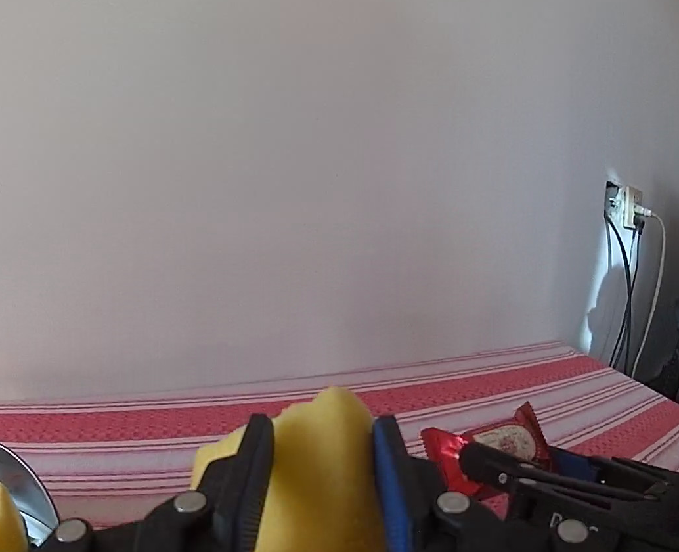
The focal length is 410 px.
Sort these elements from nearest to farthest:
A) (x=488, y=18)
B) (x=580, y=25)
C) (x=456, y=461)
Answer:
(x=456, y=461), (x=488, y=18), (x=580, y=25)

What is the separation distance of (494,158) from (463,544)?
514 mm

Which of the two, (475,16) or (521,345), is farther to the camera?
(521,345)

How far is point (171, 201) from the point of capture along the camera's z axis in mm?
345

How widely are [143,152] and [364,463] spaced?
1.088 ft

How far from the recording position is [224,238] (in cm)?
37.3

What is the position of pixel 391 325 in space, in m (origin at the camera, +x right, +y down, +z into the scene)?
(0.061, 0.058, 0.477)

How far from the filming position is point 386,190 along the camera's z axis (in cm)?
43.5

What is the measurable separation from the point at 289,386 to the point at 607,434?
0.344 metres

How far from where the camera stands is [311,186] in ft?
1.305

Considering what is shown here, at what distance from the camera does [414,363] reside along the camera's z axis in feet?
1.633

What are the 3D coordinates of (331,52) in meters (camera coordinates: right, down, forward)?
(-0.006, -0.231, 0.372)

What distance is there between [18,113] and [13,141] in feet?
0.089

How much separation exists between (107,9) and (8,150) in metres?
0.158

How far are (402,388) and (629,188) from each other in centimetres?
69.5

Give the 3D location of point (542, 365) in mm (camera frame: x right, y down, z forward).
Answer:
(293, 120, 518)

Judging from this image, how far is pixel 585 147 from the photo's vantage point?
1.920 feet

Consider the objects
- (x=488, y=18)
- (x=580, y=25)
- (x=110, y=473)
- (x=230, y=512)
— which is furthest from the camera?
(x=580, y=25)

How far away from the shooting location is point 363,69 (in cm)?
39.1

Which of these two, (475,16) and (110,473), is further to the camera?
(475,16)

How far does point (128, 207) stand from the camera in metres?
0.328

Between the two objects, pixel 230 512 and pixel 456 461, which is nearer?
pixel 230 512

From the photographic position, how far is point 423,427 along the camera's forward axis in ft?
1.126
